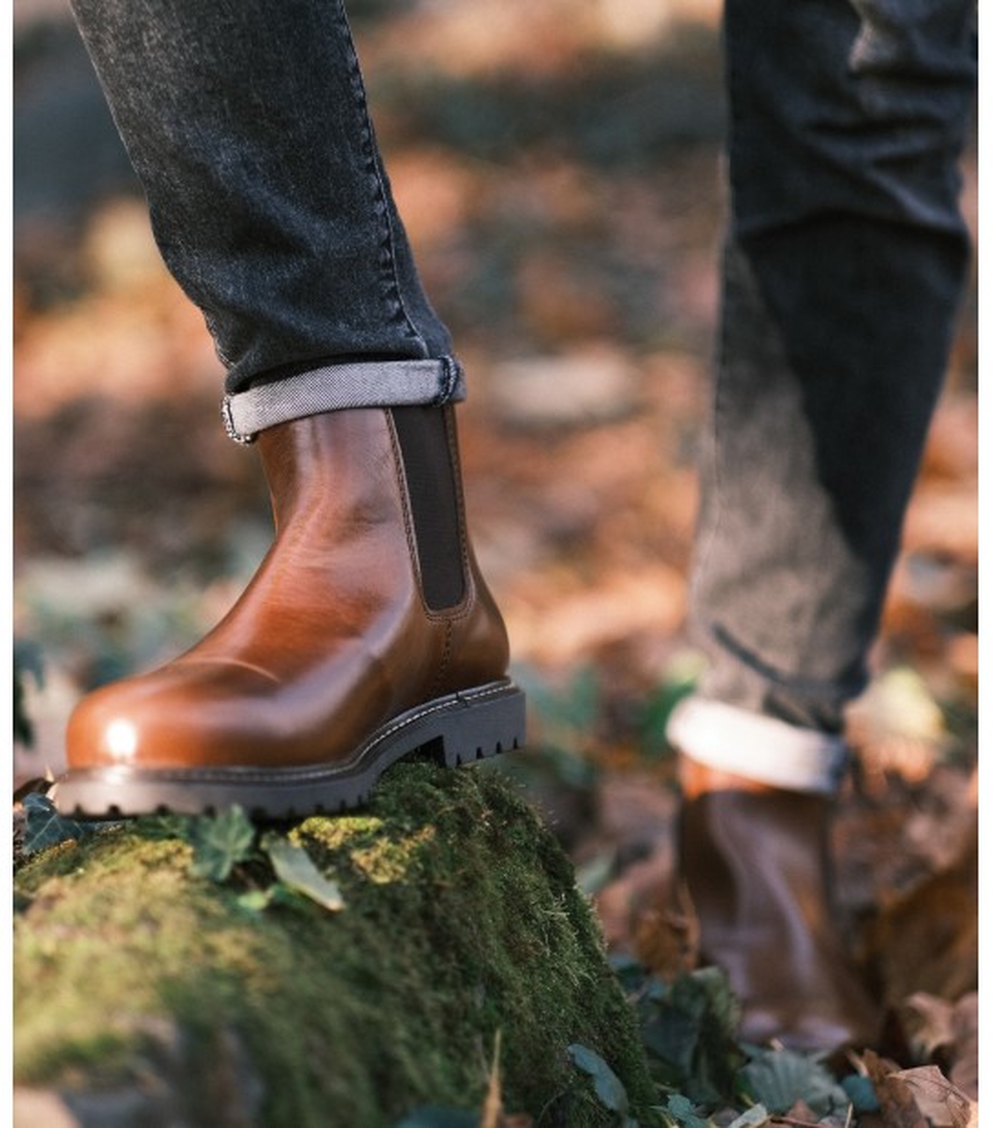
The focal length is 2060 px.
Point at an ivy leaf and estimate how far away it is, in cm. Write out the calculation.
Pixel: (692, 1034)
Edge pixels: (679, 975), (707, 1103)
Span in the image = sqrt((707 - 679)^2 + (1103 - 975)^2) = 131 px
Physical span: about 8.0 cm
Distance from the camera = focal length * physical span / span in the image = 2060 * 8.0 / 131 = 125.8 cm
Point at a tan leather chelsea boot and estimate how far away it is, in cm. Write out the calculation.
Pixel: (320, 641)
Edge pixels: (104, 816), (459, 473)
Span in the image = sqrt((459 - 104)^2 + (816 - 473)^2) = 494 px
Physical span: about 27.0 cm
Distance from the camera = focal length * physical span / span in the image = 2060 * 27.0 / 494 = 112.6 cm
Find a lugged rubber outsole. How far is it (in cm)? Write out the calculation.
Pixel: (309, 782)
Edge pixels: (64, 814), (521, 723)
Span in the image = sqrt((521 - 64)^2 + (814 - 723)^2) = 466 px
Physical span: about 24.0 cm
Distance from the camera = focal length * physical span / span in the image = 2060 * 24.0 / 466 = 106.1 cm
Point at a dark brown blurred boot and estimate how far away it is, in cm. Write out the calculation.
Pixel: (771, 909)
Edge pixels: (683, 756), (825, 1048)
Span in the image = sqrt((825 - 683)^2 + (1048 - 756)^2) = 325 px
Physical span: about 23.6 cm
Distance from the camera = focal length * physical span / span in the image = 2060 * 23.6 / 325 = 149.6 cm
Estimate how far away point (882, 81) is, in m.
1.40
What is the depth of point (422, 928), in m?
1.05
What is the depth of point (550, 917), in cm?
115.6
